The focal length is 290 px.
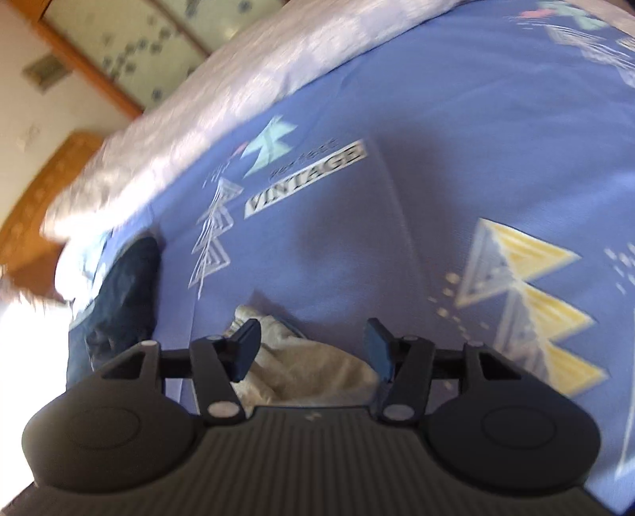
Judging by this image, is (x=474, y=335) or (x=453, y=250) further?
(x=453, y=250)

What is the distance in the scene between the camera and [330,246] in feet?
0.855

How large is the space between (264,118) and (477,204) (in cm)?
41.8

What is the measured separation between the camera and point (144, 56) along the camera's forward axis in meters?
1.407

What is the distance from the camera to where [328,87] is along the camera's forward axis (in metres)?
0.422

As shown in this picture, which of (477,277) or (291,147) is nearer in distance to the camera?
(477,277)

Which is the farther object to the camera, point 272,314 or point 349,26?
point 349,26

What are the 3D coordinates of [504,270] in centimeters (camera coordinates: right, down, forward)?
(12.5, 1.0, 16.3)

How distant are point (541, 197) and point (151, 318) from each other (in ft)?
1.559

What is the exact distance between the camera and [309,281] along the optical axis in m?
0.255

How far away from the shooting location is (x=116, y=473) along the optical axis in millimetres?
32

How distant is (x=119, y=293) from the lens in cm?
39.7

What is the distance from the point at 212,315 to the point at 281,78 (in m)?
0.422

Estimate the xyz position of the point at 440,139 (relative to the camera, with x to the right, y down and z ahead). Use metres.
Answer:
(0.122, -0.109, 0.246)

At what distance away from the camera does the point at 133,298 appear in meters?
0.387

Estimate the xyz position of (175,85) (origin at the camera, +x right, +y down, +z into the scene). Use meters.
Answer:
(-0.925, -1.156, 1.635)

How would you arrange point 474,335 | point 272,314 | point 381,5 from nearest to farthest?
point 474,335
point 272,314
point 381,5

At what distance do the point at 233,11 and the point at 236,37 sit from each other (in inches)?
28.47

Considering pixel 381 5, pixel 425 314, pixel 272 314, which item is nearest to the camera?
pixel 425 314

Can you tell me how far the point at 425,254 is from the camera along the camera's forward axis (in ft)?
0.671

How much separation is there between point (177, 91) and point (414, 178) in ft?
3.922

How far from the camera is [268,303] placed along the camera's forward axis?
270 millimetres

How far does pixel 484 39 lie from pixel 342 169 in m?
0.292
